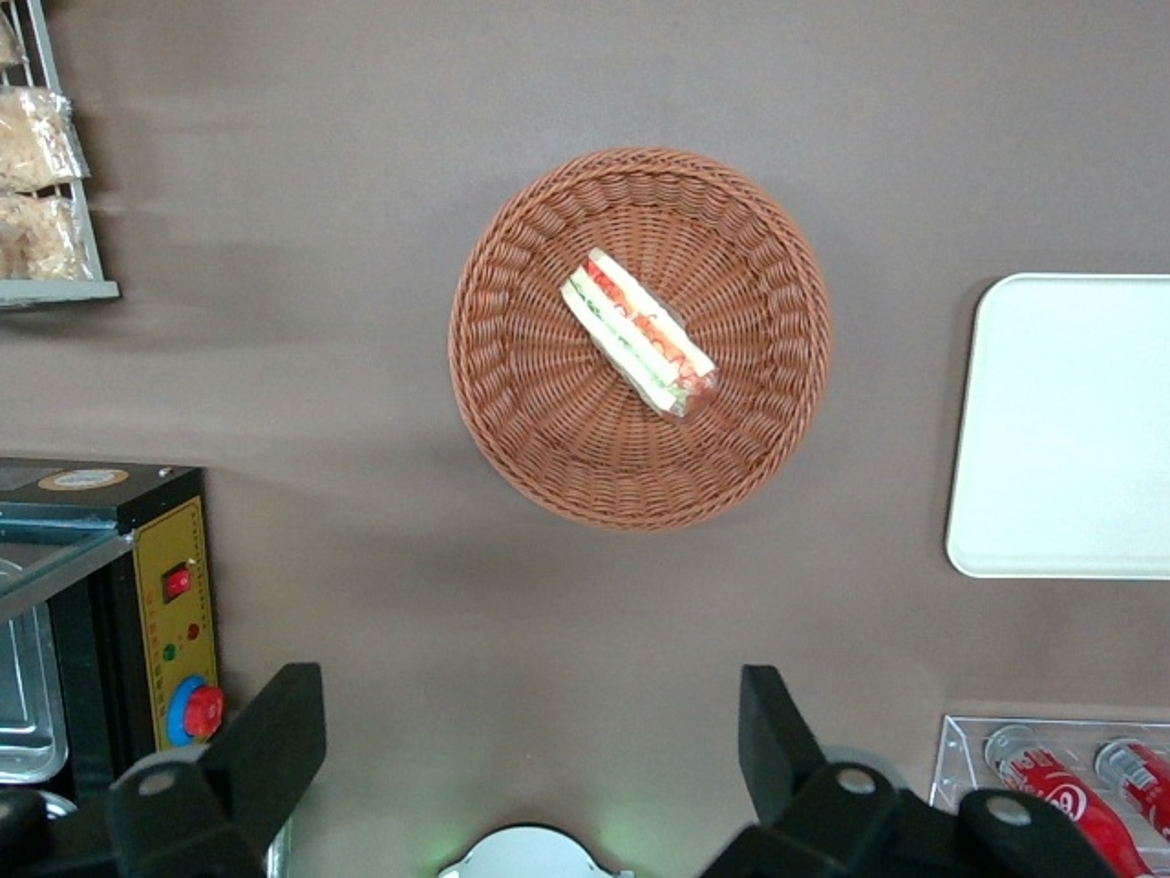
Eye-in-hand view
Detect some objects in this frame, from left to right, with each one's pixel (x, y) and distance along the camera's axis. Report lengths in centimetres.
1. wrapped bread: [41, 238], 54.3 cm
2. gray metal rack: [75, 189], 54.8 cm
3. black yellow toaster oven: [108, 661], 53.2 cm
4. brown wicker basket: [536, 397], 59.4 cm
5. wrapped bread: [637, 333], 49.7 cm
6. clear plastic container: [962, 767], 68.3 cm
7. red soda can: [1017, 754], 66.5 cm
8. white tray: [1063, 469], 61.3 cm

